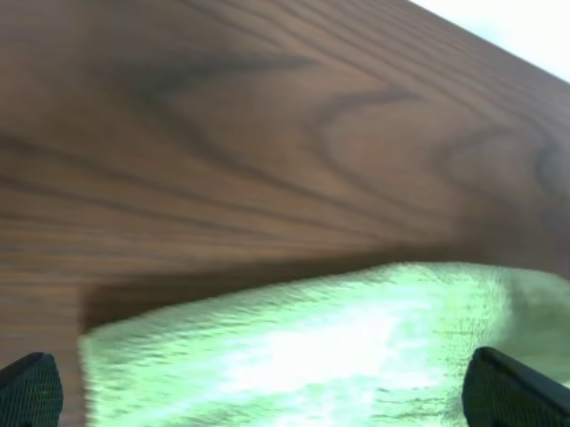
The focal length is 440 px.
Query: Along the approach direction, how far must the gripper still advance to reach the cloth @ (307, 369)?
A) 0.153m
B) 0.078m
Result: B
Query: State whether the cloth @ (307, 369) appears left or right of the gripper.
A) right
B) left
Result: A
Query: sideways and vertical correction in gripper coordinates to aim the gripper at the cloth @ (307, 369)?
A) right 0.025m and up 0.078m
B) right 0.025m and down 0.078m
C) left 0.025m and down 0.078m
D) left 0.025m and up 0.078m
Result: B
